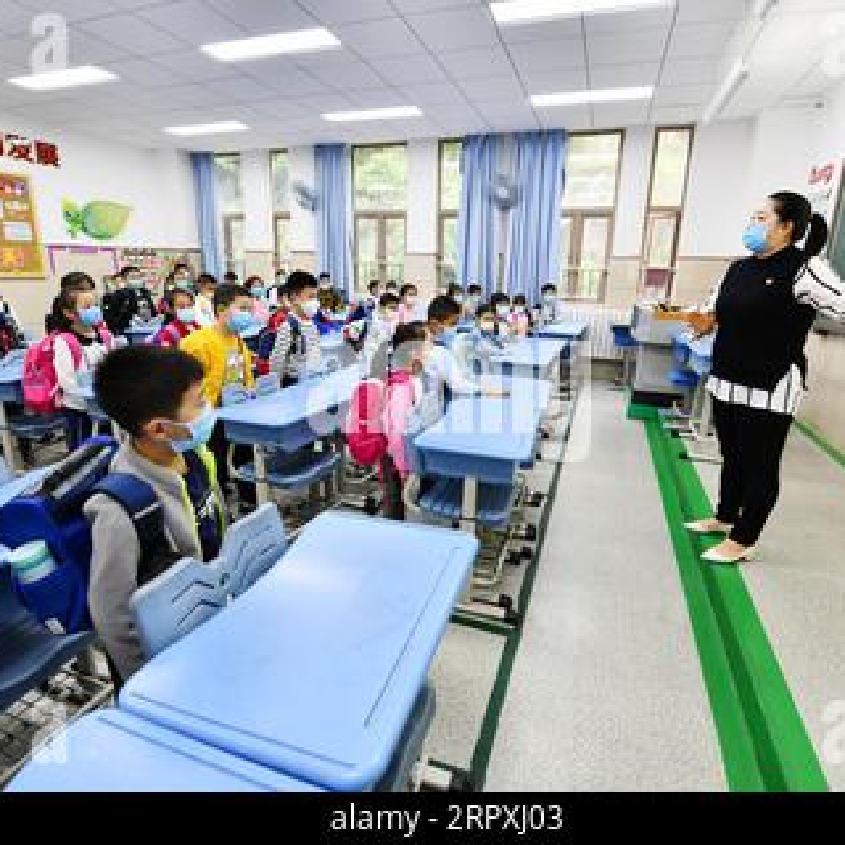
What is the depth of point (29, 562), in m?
1.007
